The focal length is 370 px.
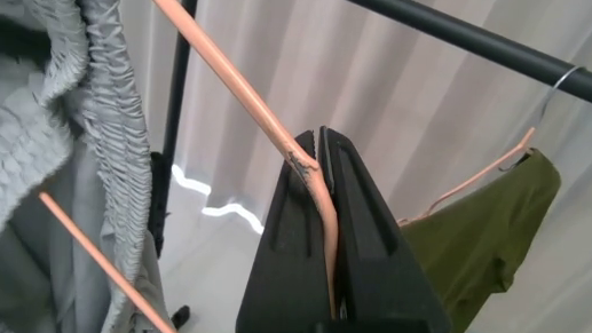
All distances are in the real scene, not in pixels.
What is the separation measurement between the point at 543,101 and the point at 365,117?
0.47 metres

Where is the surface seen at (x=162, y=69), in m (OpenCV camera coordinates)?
(-0.539, -0.390, 1.430)

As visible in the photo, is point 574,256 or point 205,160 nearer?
point 574,256

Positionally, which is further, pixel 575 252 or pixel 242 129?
pixel 242 129

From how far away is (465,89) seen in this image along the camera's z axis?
0.99 meters

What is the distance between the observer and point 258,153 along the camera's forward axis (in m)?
1.44

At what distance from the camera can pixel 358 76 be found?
111.3 centimetres

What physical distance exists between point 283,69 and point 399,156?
47.6 cm

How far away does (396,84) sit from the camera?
3.513 feet

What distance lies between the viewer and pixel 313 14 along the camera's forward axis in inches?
43.25

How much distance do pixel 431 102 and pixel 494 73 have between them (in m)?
0.17

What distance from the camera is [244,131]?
1405mm

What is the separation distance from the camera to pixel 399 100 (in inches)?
42.82

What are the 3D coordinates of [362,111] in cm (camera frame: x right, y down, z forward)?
(20.8, -17.4, 115.7)

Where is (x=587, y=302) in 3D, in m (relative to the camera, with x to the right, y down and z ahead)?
(0.843, 0.393, 1.077)

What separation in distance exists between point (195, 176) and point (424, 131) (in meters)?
1.01

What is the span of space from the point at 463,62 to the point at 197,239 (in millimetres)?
1132

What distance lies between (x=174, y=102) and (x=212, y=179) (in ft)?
3.17

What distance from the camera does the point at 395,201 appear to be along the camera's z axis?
1226 millimetres

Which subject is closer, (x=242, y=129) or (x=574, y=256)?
(x=574, y=256)

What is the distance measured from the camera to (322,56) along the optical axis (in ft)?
3.75
